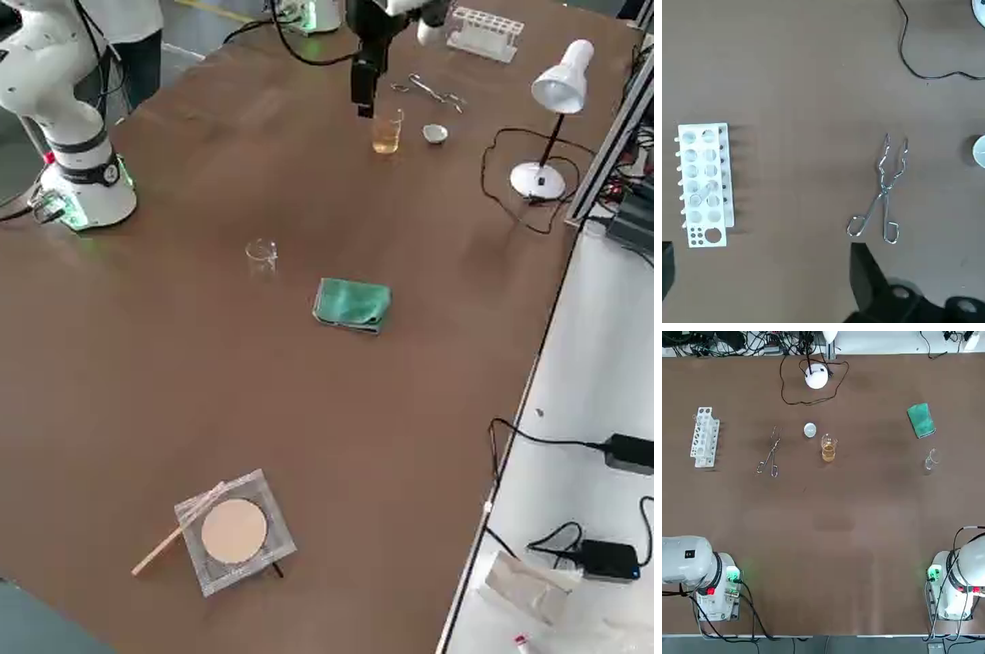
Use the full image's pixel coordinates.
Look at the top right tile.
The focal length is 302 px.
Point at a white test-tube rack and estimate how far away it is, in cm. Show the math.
Pixel: (705, 183)
Opposite edges: (700, 124), (710, 246)
Span in pixels = √((710 - 700)² + (246 - 124)²) = 122 px
True span ≈ 22.3 cm
Distance = focal length × true span / span in pixels = 302 × 22.3 / 122 = 55.2 cm
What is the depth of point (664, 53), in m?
0.595
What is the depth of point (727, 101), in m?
0.608
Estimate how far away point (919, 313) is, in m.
0.089
